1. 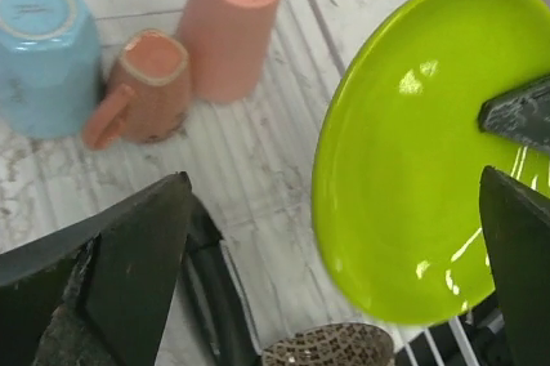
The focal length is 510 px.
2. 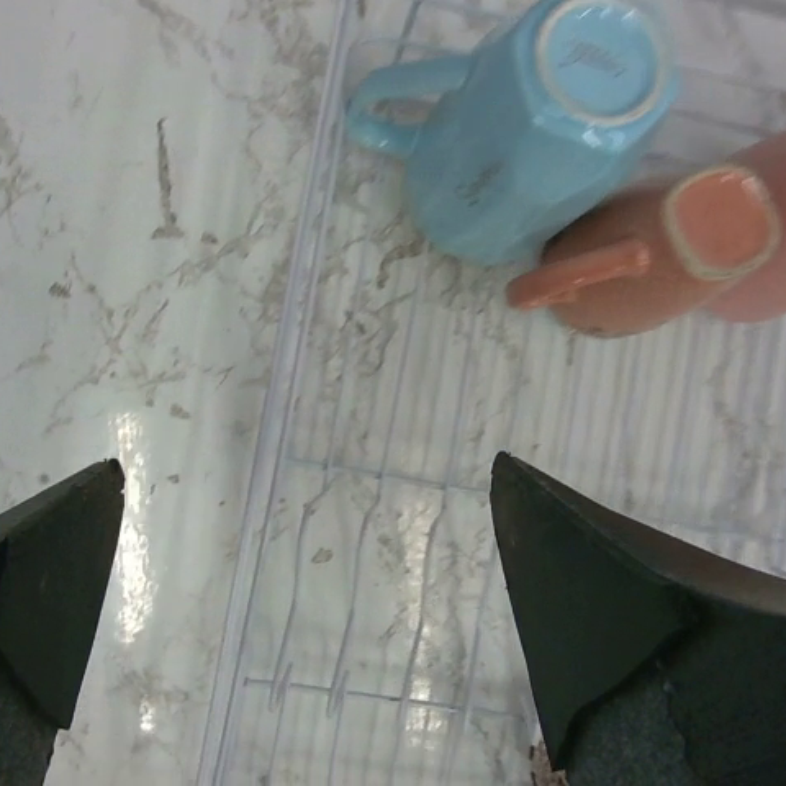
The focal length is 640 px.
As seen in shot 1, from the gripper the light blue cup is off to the left.
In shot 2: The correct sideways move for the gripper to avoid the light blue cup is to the left.
